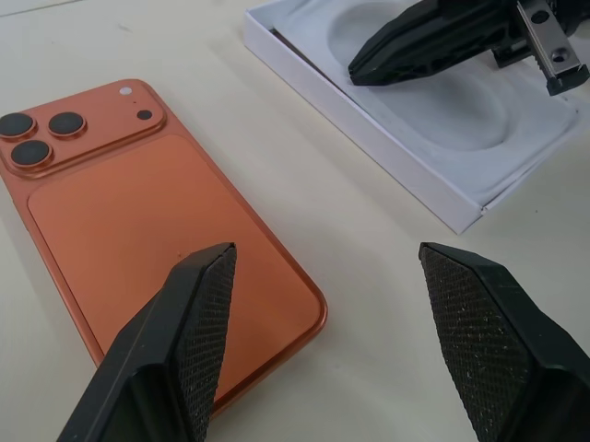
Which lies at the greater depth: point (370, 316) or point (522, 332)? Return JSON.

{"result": "point (370, 316)"}

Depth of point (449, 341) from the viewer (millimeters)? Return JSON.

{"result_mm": 87}

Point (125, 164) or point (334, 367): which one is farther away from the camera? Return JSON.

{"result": "point (125, 164)"}

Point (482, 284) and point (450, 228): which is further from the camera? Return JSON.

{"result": "point (450, 228)"}

